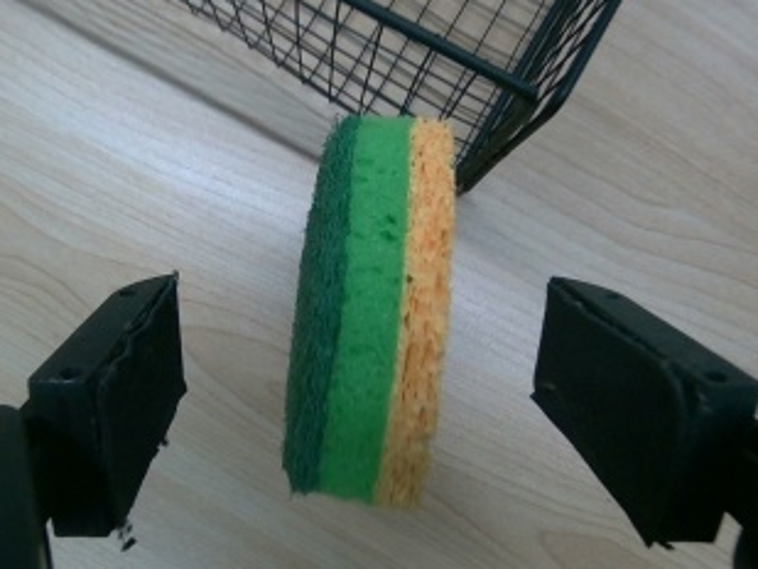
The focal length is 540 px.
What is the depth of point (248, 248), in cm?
20.0
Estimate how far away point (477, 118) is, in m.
0.202
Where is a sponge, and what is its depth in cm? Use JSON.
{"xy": [366, 310], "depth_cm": 9.7}
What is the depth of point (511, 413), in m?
0.191
